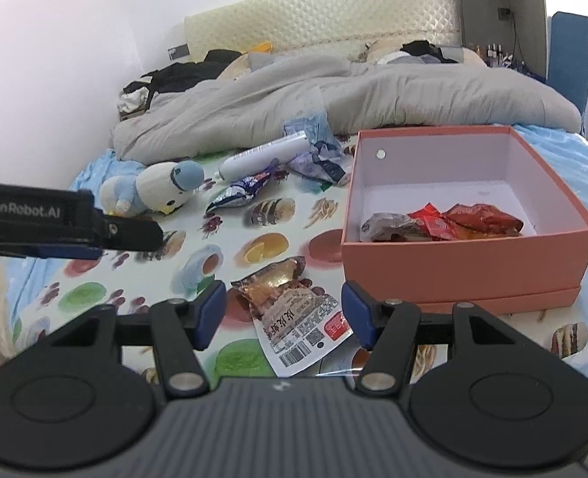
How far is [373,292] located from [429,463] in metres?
0.33

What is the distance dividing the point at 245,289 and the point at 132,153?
82.9cm

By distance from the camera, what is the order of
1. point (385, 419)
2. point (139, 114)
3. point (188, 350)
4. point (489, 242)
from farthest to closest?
1. point (139, 114)
2. point (489, 242)
3. point (188, 350)
4. point (385, 419)

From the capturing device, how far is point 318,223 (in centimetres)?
58.0

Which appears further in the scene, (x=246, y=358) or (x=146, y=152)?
(x=146, y=152)

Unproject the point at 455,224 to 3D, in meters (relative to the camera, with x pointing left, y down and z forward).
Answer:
(-0.243, -0.018, 0.452)

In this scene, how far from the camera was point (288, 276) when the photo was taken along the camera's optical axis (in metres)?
0.43

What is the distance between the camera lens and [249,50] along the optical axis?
174.9 centimetres

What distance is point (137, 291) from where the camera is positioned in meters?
0.50

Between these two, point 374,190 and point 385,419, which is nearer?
point 385,419

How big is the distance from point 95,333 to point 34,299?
0.65m

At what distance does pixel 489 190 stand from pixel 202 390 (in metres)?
0.64

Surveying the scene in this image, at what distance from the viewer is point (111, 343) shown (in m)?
0.07

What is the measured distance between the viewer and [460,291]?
12.86 inches

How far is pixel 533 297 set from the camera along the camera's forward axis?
12.18 inches

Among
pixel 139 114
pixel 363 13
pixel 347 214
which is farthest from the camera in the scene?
pixel 139 114

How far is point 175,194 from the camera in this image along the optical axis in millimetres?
662

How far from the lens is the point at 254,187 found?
0.66 meters

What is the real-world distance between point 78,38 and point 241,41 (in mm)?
1060

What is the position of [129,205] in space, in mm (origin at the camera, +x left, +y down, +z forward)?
(355, -67, 644)

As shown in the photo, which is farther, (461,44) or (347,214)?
(461,44)

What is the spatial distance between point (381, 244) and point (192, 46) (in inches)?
85.42

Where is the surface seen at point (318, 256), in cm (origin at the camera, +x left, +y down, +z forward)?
(-3.8, 2.7, 50.7)
